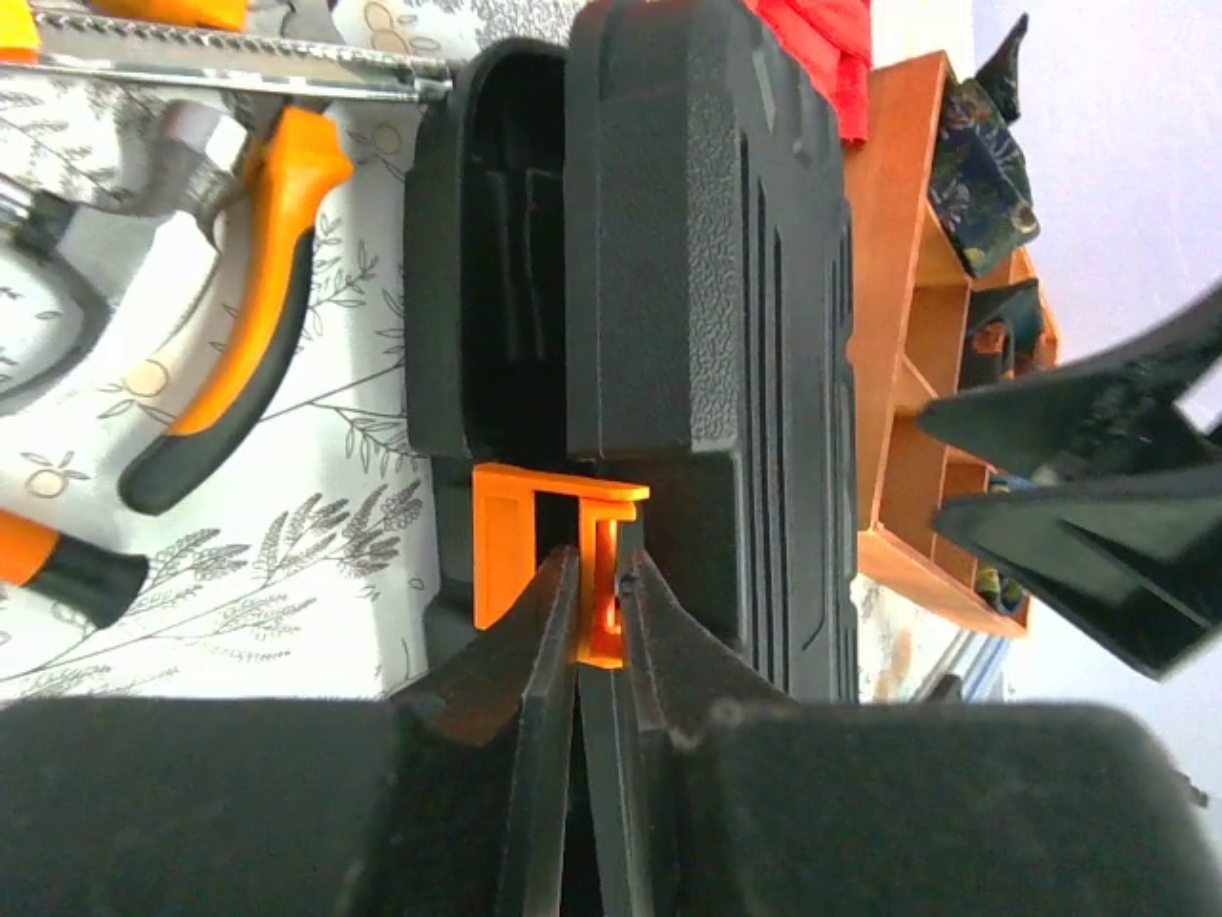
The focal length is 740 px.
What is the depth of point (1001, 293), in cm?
42.2
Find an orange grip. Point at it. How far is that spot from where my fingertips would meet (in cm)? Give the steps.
Where the fingertips would meet: at (596, 561), depth: about 14.9 cm
Orange grip: at (27, 543), depth: about 13.0 cm
Ahead = object depth - fingertip depth = 13.0 - 14.9 = -1.9 cm
Right of the fingertips: about -10.0 cm
Down from the fingertips: about -0.5 cm
Straight-line distance = sqrt(ahead^2 + right^2 + down^2) = sqrt((-1.9)^2 + (-10.0)^2 + (-0.5)^2) = 10.2 cm
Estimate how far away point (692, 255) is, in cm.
15.3
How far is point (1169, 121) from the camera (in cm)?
54.9
